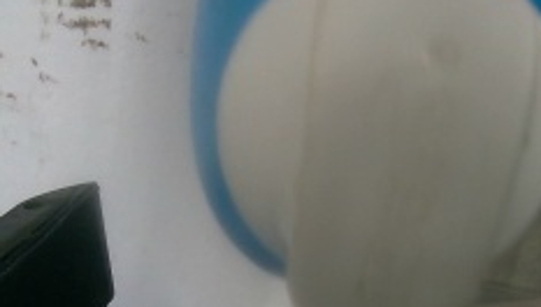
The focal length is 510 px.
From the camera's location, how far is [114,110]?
1.000 ft

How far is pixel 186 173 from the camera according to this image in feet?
1.016

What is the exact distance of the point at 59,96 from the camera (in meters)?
0.306

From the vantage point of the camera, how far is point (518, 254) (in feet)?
1.373

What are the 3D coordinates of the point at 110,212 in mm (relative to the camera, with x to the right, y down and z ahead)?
(-99, 38, 320)

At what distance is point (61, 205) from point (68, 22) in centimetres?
24.0

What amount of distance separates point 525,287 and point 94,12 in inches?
16.00

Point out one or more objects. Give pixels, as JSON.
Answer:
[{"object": "white cap", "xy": [393, 138]}]

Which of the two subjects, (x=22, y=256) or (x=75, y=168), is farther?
(x=75, y=168)

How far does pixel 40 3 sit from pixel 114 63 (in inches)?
1.99

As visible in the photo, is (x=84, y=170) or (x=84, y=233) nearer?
(x=84, y=233)

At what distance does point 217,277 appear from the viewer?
324 millimetres

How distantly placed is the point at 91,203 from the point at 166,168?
0.223m

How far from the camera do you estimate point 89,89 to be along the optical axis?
30.3cm

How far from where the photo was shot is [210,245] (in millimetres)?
320

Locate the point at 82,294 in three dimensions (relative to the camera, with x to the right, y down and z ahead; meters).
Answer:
(-0.032, 0.024, 0.086)

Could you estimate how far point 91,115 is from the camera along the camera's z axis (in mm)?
306
